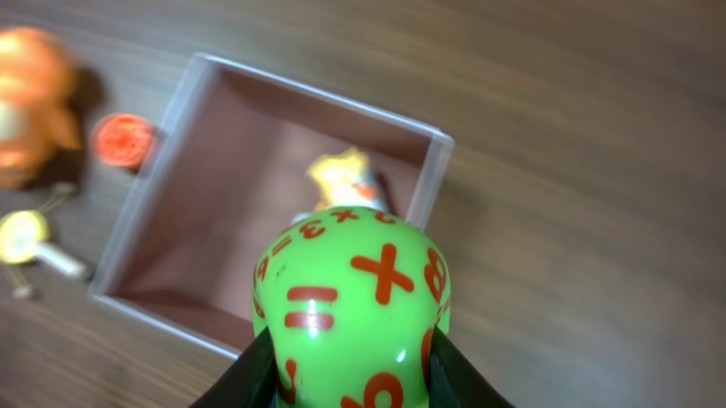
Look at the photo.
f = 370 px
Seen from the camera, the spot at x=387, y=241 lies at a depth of 0.084 m.
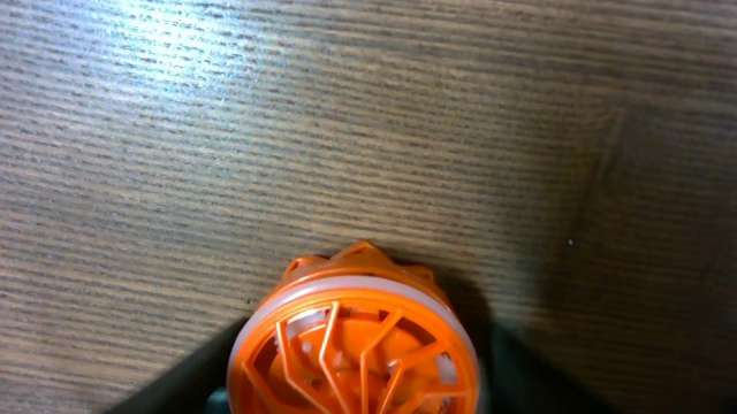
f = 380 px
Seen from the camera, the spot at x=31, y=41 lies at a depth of 0.079 m.
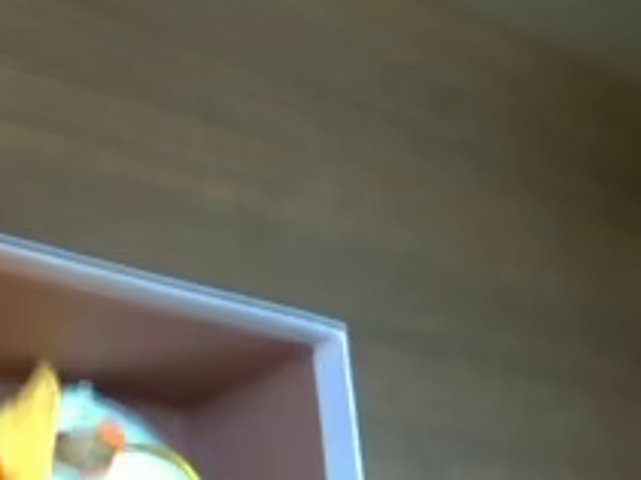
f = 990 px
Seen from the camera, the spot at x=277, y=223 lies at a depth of 0.447 m.
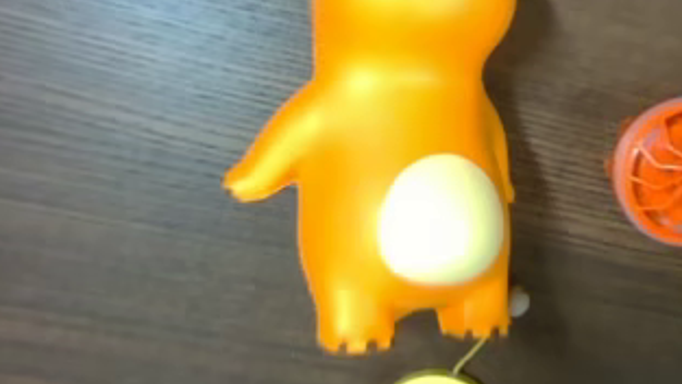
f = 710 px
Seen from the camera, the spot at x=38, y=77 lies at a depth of 0.284 m.
